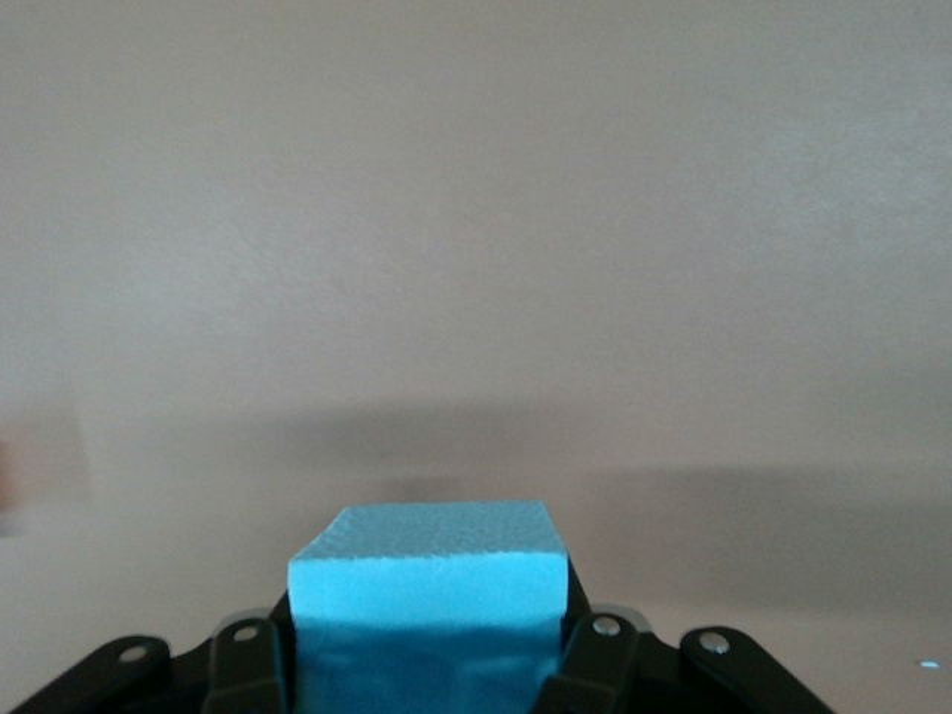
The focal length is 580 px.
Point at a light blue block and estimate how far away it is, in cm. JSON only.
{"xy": [427, 606], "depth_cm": 11.4}
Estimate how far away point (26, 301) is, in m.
0.363
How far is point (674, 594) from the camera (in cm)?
27.4
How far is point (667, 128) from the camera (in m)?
0.258
